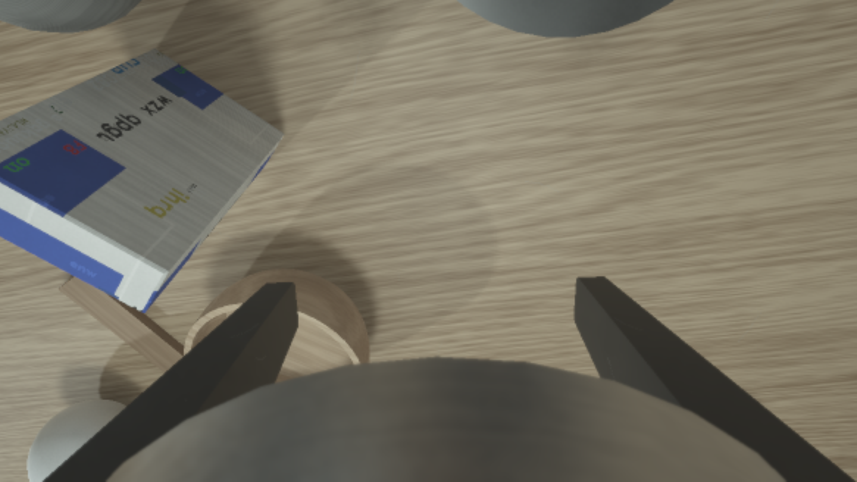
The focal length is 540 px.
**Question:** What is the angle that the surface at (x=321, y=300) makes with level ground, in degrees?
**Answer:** 84

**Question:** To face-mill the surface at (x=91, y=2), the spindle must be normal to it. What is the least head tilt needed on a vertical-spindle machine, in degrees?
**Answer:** 63

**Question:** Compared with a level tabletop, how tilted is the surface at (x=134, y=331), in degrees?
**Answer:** 0

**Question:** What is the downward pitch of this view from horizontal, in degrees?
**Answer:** 56

